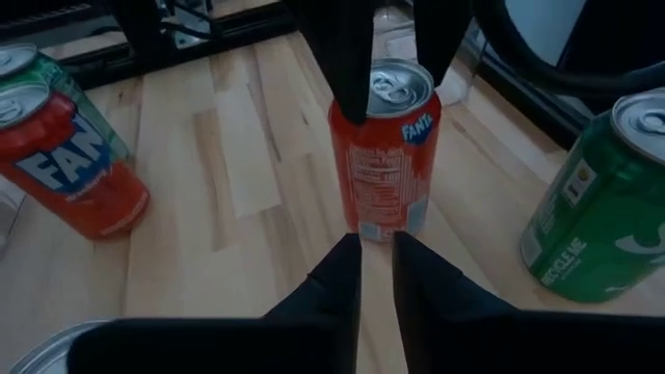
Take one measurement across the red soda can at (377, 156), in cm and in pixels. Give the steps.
Physical size ≈ 12.6 cm
Edge pixels: (366, 239), (392, 58)
Apparent size = √((392 − 366)² + (239 − 58)²) = 183 px
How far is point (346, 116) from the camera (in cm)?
16.9
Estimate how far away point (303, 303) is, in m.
0.06
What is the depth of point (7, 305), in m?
0.26
